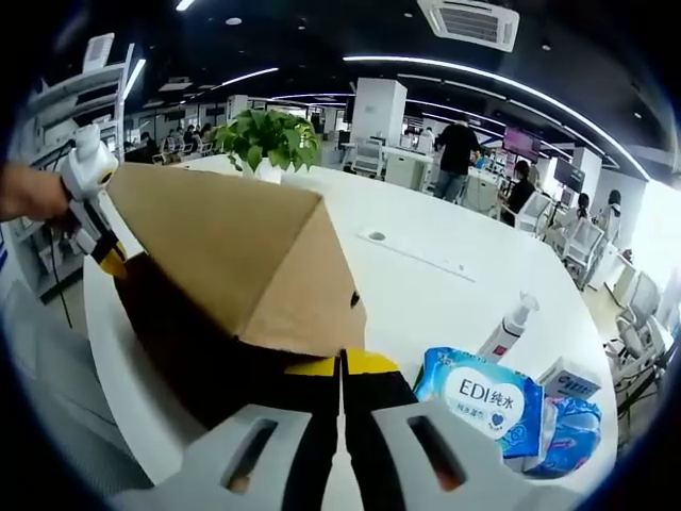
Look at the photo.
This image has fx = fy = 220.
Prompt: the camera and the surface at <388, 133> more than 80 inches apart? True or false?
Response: True.

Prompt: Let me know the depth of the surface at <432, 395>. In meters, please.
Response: ~0.171 meters.

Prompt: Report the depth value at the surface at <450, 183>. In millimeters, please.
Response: ~2421 millimeters.

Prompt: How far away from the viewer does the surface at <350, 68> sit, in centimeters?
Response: ~398.0 centimeters.

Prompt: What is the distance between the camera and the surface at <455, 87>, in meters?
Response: ~3.627 meters.

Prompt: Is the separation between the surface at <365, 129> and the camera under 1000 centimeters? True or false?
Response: True.

